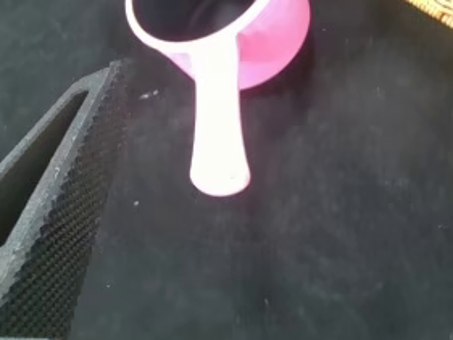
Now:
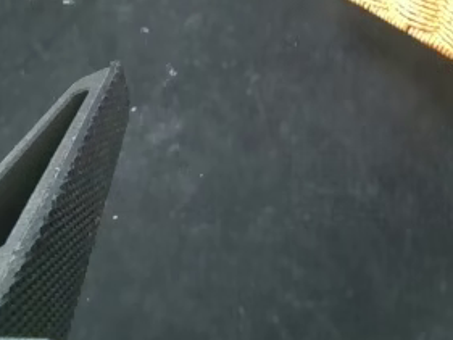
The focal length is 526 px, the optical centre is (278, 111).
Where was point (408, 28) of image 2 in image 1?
[442, 15]
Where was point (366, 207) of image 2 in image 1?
[397, 198]
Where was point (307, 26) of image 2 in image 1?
[336, 11]
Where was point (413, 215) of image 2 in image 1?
[445, 208]
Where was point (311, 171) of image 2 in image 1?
[340, 161]
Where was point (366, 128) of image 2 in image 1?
[397, 117]
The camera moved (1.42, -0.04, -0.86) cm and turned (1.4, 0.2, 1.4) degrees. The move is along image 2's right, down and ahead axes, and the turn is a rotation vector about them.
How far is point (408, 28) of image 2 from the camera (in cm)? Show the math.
Match in image 1: (442, 15)
Lens distortion: small
Corrected for the turn = (442, 15) rotated by (-1.4, -0.2, -1.4) degrees = (437, 24)
Disparity in x = 437 - 408 = 29 px
Pixels from centre = 437 - 278 = 159 px
Depth = (focal length * move right - pixels from centre * move ahead) / disparity = (526 * 1.42 - 159 * (-0.86)) / 29 = (746.92 - (-136.74)) / 29 = 883.66 / 29 = 30.5 cm
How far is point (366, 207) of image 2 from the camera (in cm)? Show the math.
Match in image 1: (397, 198)
Lens distortion: small
Corrected for the turn = (397, 198) rotated by (-1.4, -0.2, -1.4) degrees = (398, 208)
Disparity in x = 398 - 366 = 32 px
Pixels from centre = 398 - 278 = 120 px
Depth = (focal length * move right - pixels from centre * move ahead) / disparity = (526 * 1.42 - 120 * (-0.86)) / 32 = (746.92 - (-103.2)) / 32 = 850.12 / 32 = 26.6 cm
